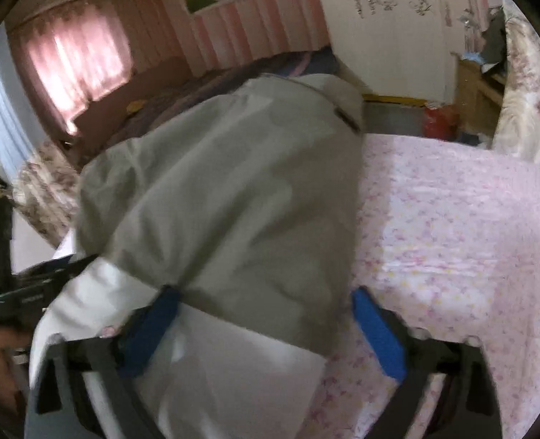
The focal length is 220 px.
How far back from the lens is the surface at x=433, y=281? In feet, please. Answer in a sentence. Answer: Looking through the camera, the surface at x=433, y=281 is about 0.4 ft away.
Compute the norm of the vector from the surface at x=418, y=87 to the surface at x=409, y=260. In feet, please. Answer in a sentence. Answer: The actual distance between the surface at x=418, y=87 and the surface at x=409, y=260 is close to 8.2 ft.
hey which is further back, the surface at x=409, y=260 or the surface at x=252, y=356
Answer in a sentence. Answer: Of the surface at x=409, y=260 and the surface at x=252, y=356, the more distant from the viewpoint is the surface at x=409, y=260.
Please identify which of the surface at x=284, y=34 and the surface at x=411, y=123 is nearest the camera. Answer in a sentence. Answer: Checking the surface at x=284, y=34 against the surface at x=411, y=123, the one with less depth is the surface at x=411, y=123.
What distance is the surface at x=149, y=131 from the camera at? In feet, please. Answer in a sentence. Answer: Judging by eye, the surface at x=149, y=131 is 4.7 ft from the camera.
